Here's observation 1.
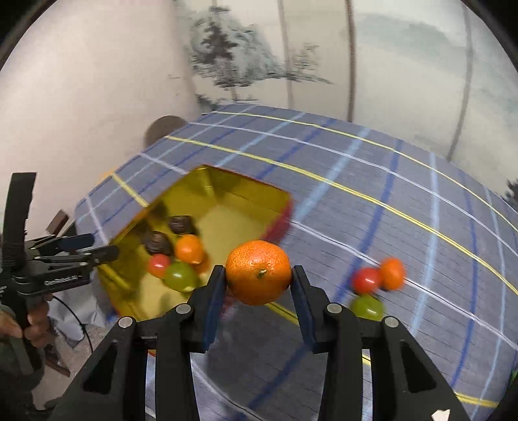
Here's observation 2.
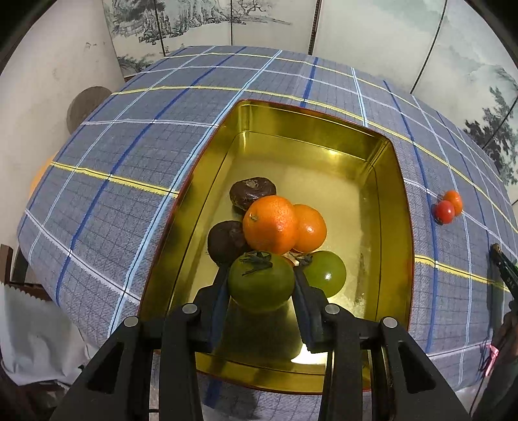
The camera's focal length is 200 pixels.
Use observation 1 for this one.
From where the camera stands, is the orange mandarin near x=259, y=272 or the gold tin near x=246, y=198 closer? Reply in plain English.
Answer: Looks like the orange mandarin.
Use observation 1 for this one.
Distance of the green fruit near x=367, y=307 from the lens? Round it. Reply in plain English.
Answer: Looks like 0.15 m.
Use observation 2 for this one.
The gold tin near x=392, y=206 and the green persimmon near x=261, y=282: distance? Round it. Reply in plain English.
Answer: Looks like 0.15 m.
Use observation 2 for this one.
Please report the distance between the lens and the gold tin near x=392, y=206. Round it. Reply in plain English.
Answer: 0.16 m from the camera.
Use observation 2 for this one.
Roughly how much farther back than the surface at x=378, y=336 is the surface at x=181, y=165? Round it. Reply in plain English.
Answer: 0.14 m farther.
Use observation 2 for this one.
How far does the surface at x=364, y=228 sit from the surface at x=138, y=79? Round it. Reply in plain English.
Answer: Roughly 0.57 m.
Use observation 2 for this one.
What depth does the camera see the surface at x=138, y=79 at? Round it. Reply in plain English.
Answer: 0.33 m.
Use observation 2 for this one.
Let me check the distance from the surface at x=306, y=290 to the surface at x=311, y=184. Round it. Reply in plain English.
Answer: That's roughly 0.13 m.
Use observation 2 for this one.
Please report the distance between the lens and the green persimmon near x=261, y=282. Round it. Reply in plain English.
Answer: It's 0.10 m away.
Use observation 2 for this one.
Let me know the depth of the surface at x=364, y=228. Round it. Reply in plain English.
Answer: About 0.18 m from the camera.
